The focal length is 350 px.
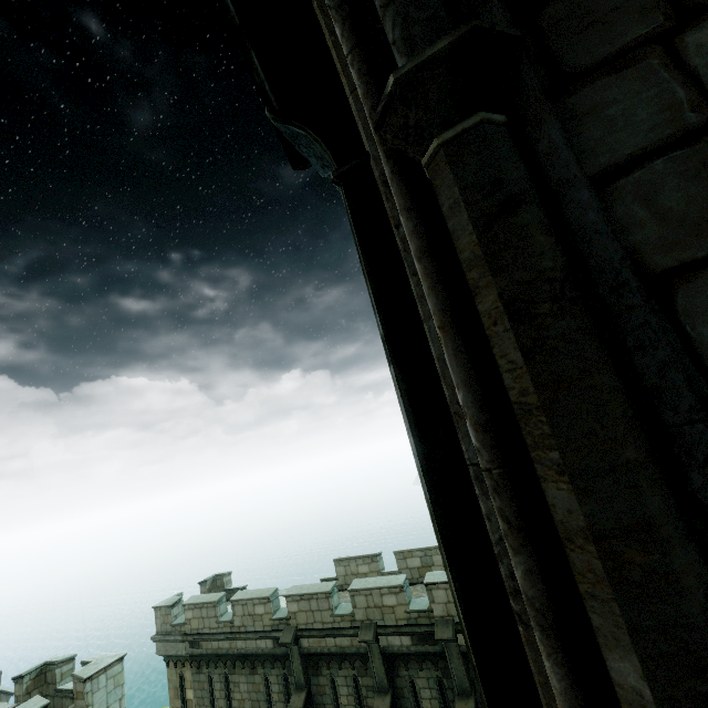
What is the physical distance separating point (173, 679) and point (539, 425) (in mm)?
23627

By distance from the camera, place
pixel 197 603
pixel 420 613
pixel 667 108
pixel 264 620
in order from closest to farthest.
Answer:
pixel 667 108
pixel 420 613
pixel 264 620
pixel 197 603

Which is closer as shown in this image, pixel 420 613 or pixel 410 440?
pixel 410 440

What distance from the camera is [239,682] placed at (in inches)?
591

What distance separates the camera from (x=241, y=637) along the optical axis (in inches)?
587

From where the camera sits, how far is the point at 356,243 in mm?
1235

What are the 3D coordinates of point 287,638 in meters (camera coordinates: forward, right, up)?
(13.66, -2.58, -11.00)

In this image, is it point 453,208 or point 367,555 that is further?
point 367,555

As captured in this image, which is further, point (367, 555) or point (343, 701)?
point (367, 555)

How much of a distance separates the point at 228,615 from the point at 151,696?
72694 millimetres

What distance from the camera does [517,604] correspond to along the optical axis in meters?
0.87

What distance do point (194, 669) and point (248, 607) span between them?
15.2 ft

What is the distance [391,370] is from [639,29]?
3.74 ft

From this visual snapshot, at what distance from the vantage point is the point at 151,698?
201ft

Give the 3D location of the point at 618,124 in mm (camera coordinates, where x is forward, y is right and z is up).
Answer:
(942, 705, 611)

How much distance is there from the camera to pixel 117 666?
37.4ft

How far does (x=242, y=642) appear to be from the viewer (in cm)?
1495

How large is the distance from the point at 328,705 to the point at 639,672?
17919mm

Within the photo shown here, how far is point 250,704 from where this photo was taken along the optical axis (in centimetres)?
1464

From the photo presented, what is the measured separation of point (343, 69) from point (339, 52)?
0.19ft

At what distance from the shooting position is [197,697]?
15.8 meters

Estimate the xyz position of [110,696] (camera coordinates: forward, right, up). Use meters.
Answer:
(10.99, -7.57, -10.63)

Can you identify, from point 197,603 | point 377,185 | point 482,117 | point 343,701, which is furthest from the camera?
point 197,603
